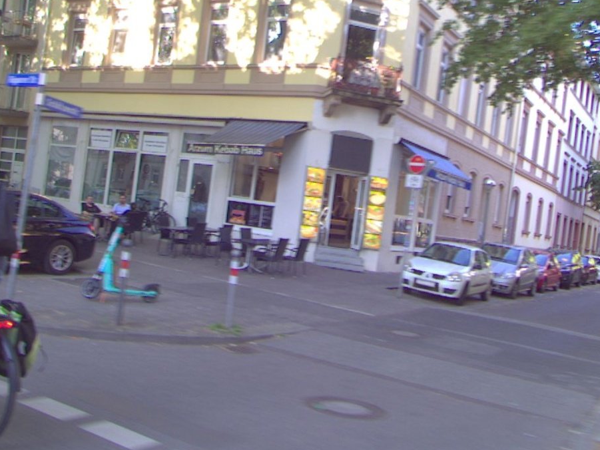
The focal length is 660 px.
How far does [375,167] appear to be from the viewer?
20224mm

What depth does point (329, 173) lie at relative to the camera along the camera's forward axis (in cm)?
2041

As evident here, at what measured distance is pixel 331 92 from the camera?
61.6ft

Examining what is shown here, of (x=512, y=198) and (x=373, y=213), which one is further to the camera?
(x=512, y=198)

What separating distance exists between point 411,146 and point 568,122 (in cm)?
2541

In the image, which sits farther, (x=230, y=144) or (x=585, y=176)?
(x=585, y=176)

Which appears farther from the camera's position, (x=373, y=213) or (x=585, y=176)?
(x=585, y=176)

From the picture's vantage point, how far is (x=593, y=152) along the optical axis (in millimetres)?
51241

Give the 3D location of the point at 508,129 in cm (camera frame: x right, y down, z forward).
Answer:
(1004, -443, 3147)

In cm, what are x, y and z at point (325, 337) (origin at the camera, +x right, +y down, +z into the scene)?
(36, 152, 927)

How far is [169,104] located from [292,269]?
27.6ft

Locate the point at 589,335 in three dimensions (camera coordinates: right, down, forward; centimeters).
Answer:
(591, 218, 1331)

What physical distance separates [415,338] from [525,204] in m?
27.2

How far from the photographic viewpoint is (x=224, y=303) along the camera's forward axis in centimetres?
1090

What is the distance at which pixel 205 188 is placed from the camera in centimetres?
2584

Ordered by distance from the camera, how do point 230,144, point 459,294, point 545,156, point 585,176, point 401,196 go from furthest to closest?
point 585,176 → point 545,156 → point 401,196 → point 230,144 → point 459,294

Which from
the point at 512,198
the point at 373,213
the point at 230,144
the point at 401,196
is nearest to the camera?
the point at 230,144

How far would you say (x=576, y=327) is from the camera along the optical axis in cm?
1470

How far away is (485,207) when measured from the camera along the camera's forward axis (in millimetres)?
29811

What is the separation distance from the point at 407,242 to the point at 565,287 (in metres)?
10.6

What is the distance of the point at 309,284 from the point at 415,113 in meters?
8.65

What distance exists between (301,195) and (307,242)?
399cm

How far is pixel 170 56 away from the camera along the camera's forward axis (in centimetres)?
2435
